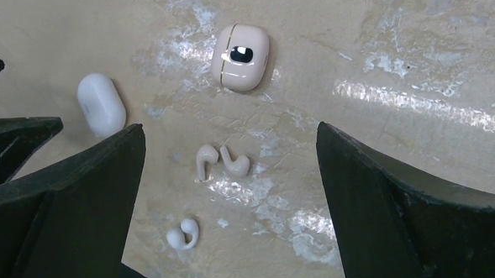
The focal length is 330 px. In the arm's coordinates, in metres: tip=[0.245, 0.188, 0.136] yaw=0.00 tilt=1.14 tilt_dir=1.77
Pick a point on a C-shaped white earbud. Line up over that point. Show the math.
C-shaped white earbud: pixel (239, 165)
Spot straight below the gripper: (292, 145)
Error right in the picture ~ -0.039 m
Error up in the picture ~ -0.016 m
Picture right, in the arm's axes = (cos(yaw), sin(yaw)) = (cos(0.00), sin(0.00)) = (1.000, 0.000)
Picture up, in the arm's axes = (-sin(yaw), cos(yaw)) = (0.000, 1.000)
Move = error right * picture right + error up * picture up = -0.039 * (1.000, 0.000) + (-0.016) * (0.000, 1.000) = (-0.039, -0.016) m
Goal = tip + move = (0.245, 0.188) + (-0.039, -0.016) = (0.206, 0.172) m
Distance to move = sqrt((-0.039)**2 + (-0.016)**2) = 0.042 m
Lined up already (within 0.02 m)? 0.042 >= 0.02, so no
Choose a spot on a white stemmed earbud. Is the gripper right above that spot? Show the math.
White stemmed earbud: pixel (189, 226)
Spot straight below the gripper: (292, 145)
Error right in the picture ~ -0.086 m
Error up in the picture ~ -0.065 m
Picture right, in the arm's axes = (cos(yaw), sin(yaw)) = (cos(0.00), sin(0.00)) = (1.000, 0.000)
Picture up, in the arm's axes = (-sin(yaw), cos(yaw)) = (0.000, 1.000)
Move = error right * picture right + error up * picture up = -0.086 * (1.000, 0.000) + (-0.065) * (0.000, 1.000) = (-0.086, -0.065) m
Goal = tip + move = (0.245, 0.188) + (-0.086, -0.065) = (0.159, 0.123) m
Distance to move = sqrt((-0.086)**2 + (-0.065)**2) = 0.108 m
Lined up (within 0.02 m)? 0.108 >= 0.02, so no
